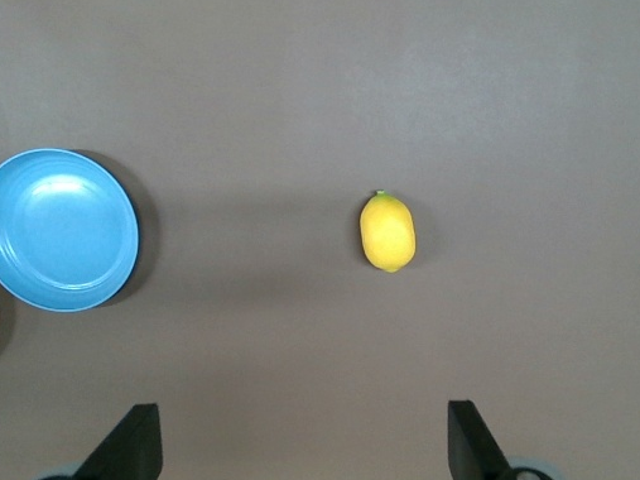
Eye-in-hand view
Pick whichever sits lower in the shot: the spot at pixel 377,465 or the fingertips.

In the shot, the spot at pixel 377,465 appears lower than the fingertips.

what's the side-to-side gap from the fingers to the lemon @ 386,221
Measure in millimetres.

It's 68 mm to the right.

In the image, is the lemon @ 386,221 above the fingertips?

Yes.

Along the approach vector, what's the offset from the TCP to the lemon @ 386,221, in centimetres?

That'd be 37.8 cm.

